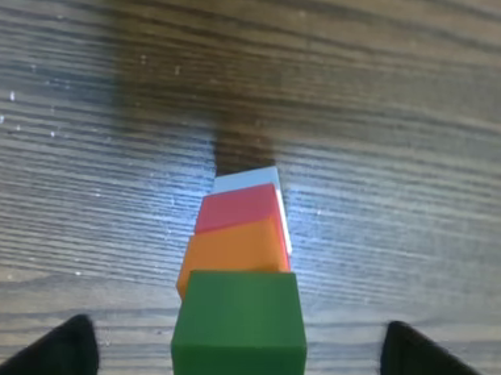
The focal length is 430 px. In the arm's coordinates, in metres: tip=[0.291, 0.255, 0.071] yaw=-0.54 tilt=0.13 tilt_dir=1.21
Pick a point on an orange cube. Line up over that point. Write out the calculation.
Orange cube: at (232, 253)
Where the gripper would land: (237, 342)
Offset right in the image ≈ -0.002 m
Offset up in the image ≈ 0.013 m
Image right, in the arm's axes = (cos(yaw), sin(yaw)) = (cos(-0.54), sin(-0.54)) = (0.858, -0.514)
Image up, in the arm's axes = (-sin(yaw), cos(yaw)) = (0.514, 0.858)
Move = offset right * image right + offset up * image up = -0.002 * (0.858, -0.514) + 0.013 * (0.514, 0.858) = (0.005, 0.012) m
Goal = tip + move = (0.291, 0.255) + (0.005, 0.012) = (0.296, 0.267) m
Distance to move = sqrt(0.005^2 + 0.012^2) = 0.013 m
Lined up to begin with (within 0.02 m)? 0.013 < 0.02, so yes
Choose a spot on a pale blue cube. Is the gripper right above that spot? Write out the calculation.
Pale blue cube: at (247, 178)
Where the gripper would land: (237, 342)
Offset right in the image ≈ 0.001 m
Offset up in the image ≈ 0.016 m
Image right, in the arm's axes = (cos(yaw), sin(yaw)) = (cos(-0.54), sin(-0.54)) = (0.858, -0.514)
Image up, in the arm's axes = (-sin(yaw), cos(yaw)) = (0.514, 0.858)
Move = offset right * image right + offset up * image up = 0.001 * (0.858, -0.514) + 0.016 * (0.514, 0.858) = (0.009, 0.013) m
Goal = tip + move = (0.291, 0.255) + (0.009, 0.013) = (0.300, 0.268) m
Distance to move = sqrt(0.009^2 + 0.013^2) = 0.016 m
Lined up (within 0.02 m)? 0.016 < 0.02, so yes
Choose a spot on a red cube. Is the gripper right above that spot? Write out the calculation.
Red cube: at (241, 211)
Where the gripper would land: (237, 342)
Offset right in the image ≈ 0.000 m
Offset up in the image ≈ 0.016 m
Image right, in the arm's axes = (cos(yaw), sin(yaw)) = (cos(-0.54), sin(-0.54)) = (0.858, -0.514)
Image up, in the arm's axes = (-sin(yaw), cos(yaw)) = (0.514, 0.858)
Move = offset right * image right + offset up * image up = 0.000 * (0.858, -0.514) + 0.016 * (0.514, 0.858) = (0.008, 0.014) m
Goal = tip + move = (0.291, 0.255) + (0.008, 0.014) = (0.299, 0.269) m
Distance to move = sqrt(0.008^2 + 0.014^2) = 0.016 m
Lined up (within 0.02 m)? 0.016 < 0.02, so yes
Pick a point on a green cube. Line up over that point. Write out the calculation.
Green cube: at (241, 350)
Where the gripper would land: (237, 342)
Offset right in the image ≈ 0.001 m
Offset up in the image ≈ 0.010 m
Image right, in the arm's axes = (cos(yaw), sin(yaw)) = (cos(-0.54), sin(-0.54)) = (0.858, -0.514)
Image up, in the arm's axes = (-sin(yaw), cos(yaw)) = (0.514, 0.858)
Move = offset right * image right + offset up * image up = 0.001 * (0.858, -0.514) + 0.010 * (0.514, 0.858) = (0.006, 0.008) m
Goal = tip + move = (0.291, 0.255) + (0.006, 0.008) = (0.297, 0.263) m
Distance to move = sqrt(0.006^2 + 0.008^2) = 0.010 m
Lined up to begin with (within 0.02 m)? 0.010 < 0.02, so yes
